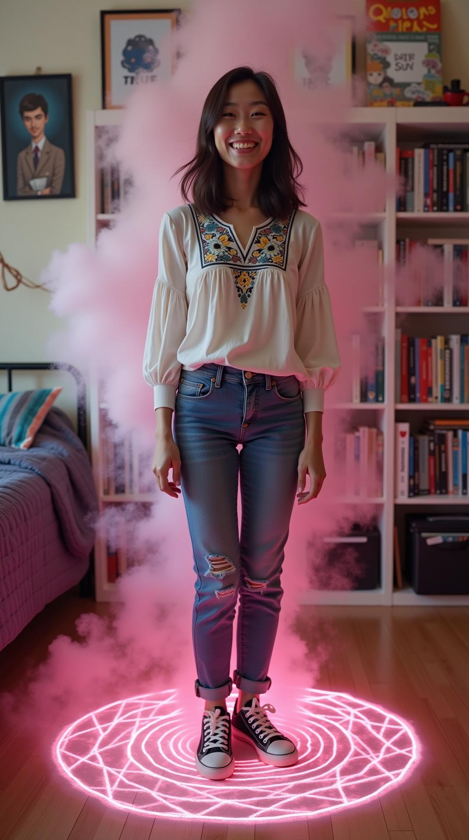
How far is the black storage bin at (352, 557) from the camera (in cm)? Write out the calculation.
Endpoints: (355, 522), (355, 590)
Actual size ≈ 23.9 cm
Size in the image = 590 - 522 = 68 px
Focal length ≈ 760 px
Depth = focal length * actual size / size in the image = 760 * 23.9 / 68 = 267.1 cm
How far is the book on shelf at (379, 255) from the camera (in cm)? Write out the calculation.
Endpoints: (361, 239), (382, 306)
Actual size ≈ 23.5 cm
Size in the image = sqrt((382 - 361)^2 + (306 - 239)^2) = 70 px
Depth = focal length * actual size / size in the image = 760 * 23.5 / 70 = 255.1 cm
